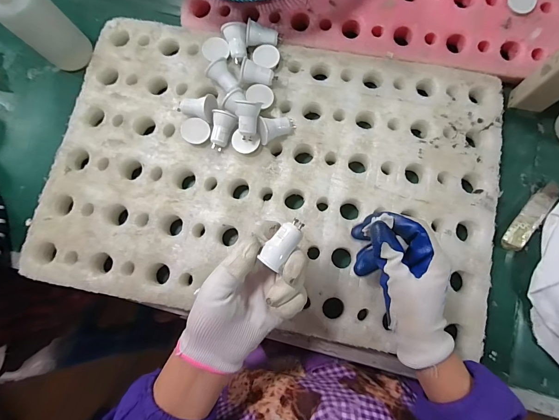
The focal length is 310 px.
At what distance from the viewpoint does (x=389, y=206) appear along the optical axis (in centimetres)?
37.4

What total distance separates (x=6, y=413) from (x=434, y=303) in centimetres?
142.8

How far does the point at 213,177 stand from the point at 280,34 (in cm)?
21.7

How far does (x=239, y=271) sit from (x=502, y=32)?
45.2 centimetres

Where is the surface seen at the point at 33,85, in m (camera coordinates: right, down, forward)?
(-0.357, -0.183, 0.495)

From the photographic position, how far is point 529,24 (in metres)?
0.379

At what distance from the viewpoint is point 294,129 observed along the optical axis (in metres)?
0.406

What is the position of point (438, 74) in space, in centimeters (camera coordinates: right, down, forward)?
(21.3, -18.0, 39.7)

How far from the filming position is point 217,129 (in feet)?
1.321

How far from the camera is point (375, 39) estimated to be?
0.415 metres

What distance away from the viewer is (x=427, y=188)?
372 millimetres

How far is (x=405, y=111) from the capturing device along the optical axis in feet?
1.292

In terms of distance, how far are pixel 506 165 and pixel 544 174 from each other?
0.158 feet

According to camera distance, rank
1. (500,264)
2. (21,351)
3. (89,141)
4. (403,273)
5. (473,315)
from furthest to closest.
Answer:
1. (21,351)
2. (89,141)
3. (500,264)
4. (473,315)
5. (403,273)

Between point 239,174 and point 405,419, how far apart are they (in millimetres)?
338

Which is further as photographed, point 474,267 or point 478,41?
point 478,41

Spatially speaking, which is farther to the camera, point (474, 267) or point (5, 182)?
point (5, 182)

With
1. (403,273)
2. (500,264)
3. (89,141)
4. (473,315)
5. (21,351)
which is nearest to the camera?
(403,273)

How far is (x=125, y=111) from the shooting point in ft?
1.432

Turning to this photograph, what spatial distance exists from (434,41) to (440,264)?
0.309m

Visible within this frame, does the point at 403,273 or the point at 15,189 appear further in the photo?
the point at 15,189

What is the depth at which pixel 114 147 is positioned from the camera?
43.1cm

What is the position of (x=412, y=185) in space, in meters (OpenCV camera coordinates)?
(0.166, -0.031, 0.375)
